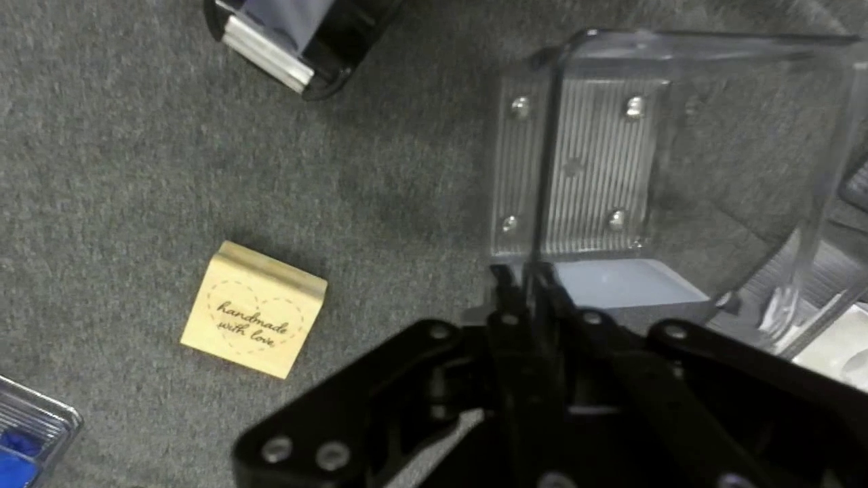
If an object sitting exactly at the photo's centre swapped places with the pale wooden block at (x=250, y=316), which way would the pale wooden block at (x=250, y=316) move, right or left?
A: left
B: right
B
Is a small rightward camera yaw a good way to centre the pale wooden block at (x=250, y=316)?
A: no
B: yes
A
